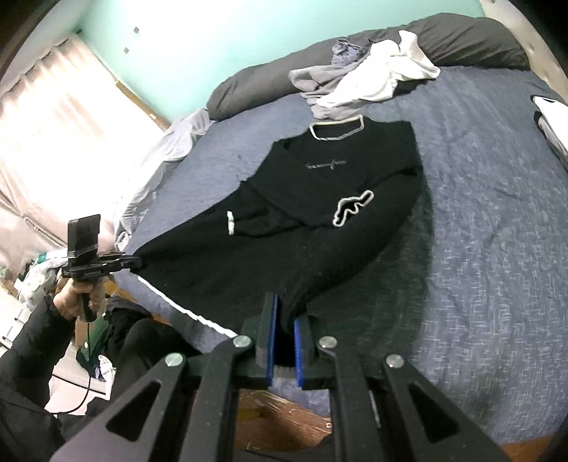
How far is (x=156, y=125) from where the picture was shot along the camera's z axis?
169.2cm

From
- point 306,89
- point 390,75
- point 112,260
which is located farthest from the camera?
point 306,89

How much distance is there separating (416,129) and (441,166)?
0.148 metres

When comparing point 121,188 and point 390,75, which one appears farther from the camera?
point 121,188

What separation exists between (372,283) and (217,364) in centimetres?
26.8

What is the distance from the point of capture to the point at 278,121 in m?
0.786

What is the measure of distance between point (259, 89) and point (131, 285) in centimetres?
111.7

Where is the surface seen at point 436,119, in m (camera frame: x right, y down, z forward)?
(0.384, -0.307, 0.381)

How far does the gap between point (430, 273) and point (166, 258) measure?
394mm

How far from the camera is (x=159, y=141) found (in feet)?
4.933

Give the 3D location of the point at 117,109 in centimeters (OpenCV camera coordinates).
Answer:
(-157.1, -126.1, 133.1)

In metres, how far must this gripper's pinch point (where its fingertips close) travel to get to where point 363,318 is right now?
0.183

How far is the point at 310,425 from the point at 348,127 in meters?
0.900

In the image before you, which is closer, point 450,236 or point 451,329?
point 451,329

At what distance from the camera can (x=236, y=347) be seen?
0.234 feet

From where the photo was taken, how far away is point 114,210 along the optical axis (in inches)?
57.02

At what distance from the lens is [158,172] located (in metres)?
1.112

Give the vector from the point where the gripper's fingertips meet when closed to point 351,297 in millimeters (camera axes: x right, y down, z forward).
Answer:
(95, 40, 160)

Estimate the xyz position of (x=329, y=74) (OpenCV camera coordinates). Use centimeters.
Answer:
(17.8, -64.2, 63.7)

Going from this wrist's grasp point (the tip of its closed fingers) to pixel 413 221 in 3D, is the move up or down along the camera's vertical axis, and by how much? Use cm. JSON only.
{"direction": "up", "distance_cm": 6.9}

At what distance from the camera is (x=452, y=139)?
33.0cm

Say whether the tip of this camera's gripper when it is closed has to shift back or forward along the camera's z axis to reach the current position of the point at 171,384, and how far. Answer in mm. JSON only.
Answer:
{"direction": "back", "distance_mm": 78}

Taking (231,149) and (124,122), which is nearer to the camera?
(231,149)

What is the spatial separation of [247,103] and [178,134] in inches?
26.47

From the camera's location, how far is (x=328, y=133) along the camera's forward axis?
517 millimetres

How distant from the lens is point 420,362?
0.622 ft

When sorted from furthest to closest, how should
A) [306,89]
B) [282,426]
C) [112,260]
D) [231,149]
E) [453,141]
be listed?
[231,149]
[306,89]
[282,426]
[453,141]
[112,260]
